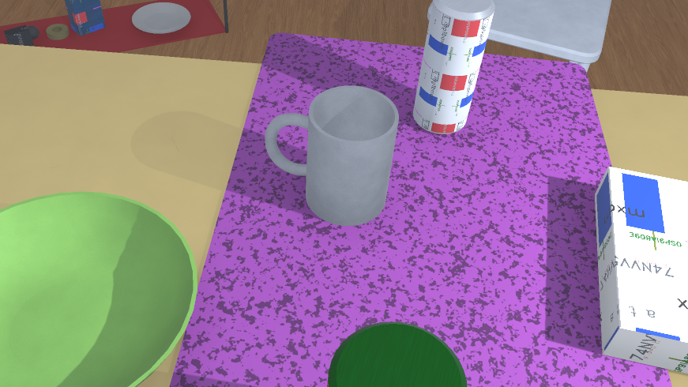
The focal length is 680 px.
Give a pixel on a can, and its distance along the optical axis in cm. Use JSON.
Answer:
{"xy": [452, 60], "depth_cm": 59.9}

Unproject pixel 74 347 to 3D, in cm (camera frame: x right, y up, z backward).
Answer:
(-18.9, -10.8, -47.9)

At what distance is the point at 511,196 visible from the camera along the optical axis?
2.012 ft

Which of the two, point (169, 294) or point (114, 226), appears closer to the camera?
point (169, 294)

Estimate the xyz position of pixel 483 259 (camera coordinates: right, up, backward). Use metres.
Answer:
(0.114, -0.054, -0.561)

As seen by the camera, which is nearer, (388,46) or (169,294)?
(169,294)

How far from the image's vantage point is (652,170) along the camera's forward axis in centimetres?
65.4

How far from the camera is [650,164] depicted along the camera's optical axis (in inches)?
25.95

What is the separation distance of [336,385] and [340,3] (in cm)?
239.9

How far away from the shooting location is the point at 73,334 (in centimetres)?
48.6

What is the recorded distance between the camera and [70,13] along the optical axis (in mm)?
2304

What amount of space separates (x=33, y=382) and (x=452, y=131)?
416 millimetres

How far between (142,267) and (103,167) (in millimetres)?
132

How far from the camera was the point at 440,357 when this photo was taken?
36.9cm

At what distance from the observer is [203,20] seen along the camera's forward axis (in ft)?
8.05

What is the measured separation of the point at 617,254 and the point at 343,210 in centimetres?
21.5

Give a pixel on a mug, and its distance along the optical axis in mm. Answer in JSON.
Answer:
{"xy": [341, 164], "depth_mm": 526}

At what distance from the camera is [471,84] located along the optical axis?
0.63 metres

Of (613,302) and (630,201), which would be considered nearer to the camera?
(613,302)
